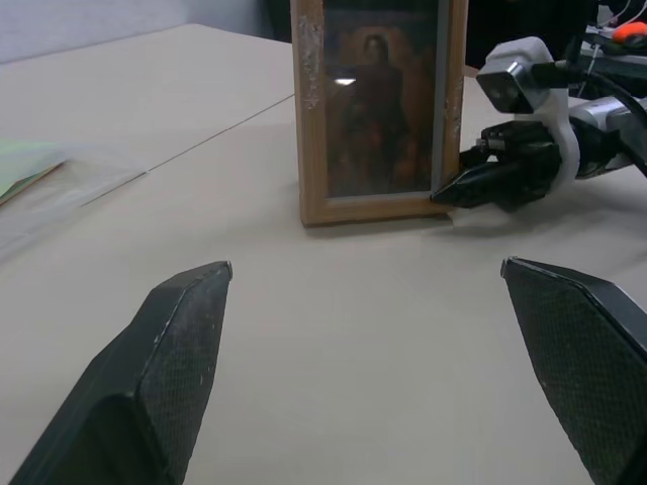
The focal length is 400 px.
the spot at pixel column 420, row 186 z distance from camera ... 30 cm
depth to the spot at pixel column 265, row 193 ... 33 cm
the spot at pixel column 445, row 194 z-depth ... 29 cm
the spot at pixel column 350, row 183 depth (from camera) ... 29 cm
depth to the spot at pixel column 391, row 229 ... 30 cm
